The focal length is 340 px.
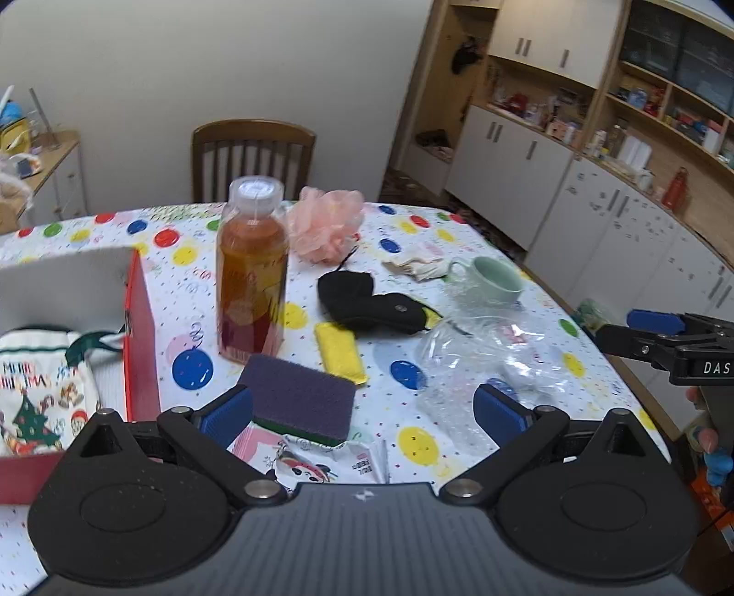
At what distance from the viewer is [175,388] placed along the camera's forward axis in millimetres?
293

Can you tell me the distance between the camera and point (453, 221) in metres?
0.750

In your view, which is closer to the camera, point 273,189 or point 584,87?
point 273,189

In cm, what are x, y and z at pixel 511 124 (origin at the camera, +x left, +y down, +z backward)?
(-103.3, -125.8, -200.6)

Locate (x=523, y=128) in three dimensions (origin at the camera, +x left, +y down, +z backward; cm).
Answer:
(-108.6, -119.9, -193.3)

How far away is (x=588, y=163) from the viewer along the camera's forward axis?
1.599 metres

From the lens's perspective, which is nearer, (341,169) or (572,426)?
(572,426)

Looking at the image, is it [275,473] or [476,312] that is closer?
[275,473]

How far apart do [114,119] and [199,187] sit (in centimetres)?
42.2

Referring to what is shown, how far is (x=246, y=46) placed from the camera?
2.792 ft

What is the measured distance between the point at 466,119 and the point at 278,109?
1.840 meters

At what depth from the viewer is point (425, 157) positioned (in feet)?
9.277

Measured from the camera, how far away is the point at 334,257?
49.3 centimetres

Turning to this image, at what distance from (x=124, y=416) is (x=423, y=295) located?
41.7 cm

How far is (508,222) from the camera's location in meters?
2.237

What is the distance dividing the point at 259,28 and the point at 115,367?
1122 mm

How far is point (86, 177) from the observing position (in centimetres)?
84.5
